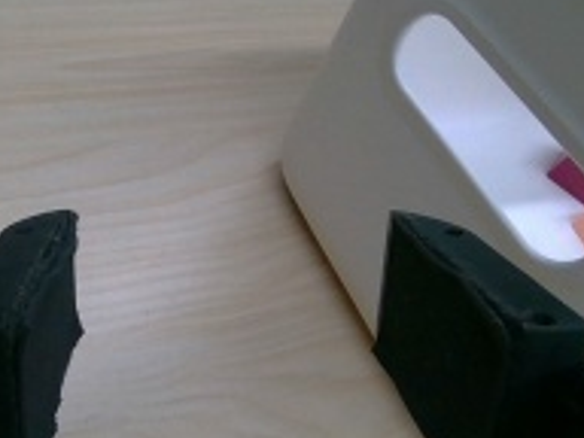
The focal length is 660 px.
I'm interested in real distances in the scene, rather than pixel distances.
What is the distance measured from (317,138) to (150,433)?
12.6 centimetres

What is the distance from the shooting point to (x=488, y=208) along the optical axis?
20.0 centimetres

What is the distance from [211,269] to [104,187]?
0.178 feet

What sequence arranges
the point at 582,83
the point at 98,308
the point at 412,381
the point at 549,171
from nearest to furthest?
the point at 412,381 → the point at 582,83 → the point at 98,308 → the point at 549,171

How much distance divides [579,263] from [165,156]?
16.5cm

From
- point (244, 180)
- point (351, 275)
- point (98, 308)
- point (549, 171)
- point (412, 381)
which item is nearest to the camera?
point (412, 381)

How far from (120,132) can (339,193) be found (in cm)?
9.8

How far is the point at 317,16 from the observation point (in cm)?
40.1

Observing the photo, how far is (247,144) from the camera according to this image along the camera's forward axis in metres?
0.307

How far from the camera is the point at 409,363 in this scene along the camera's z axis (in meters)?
0.098

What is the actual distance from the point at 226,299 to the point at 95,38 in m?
0.150

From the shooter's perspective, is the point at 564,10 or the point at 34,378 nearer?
the point at 34,378

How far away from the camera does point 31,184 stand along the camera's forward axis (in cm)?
24.3

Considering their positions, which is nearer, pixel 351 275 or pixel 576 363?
pixel 576 363

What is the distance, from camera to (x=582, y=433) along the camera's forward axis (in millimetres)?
77

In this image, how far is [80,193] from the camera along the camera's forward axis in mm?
250

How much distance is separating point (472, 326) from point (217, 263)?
0.594 ft

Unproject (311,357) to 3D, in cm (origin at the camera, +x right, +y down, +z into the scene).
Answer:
(0.6, 5.1, 24.9)

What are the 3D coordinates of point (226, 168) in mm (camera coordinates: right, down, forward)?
(-29, -22, 291)

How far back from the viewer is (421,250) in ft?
0.312

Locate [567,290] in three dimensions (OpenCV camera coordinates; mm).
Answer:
(69, 19, 184)

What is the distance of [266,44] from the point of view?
363 millimetres
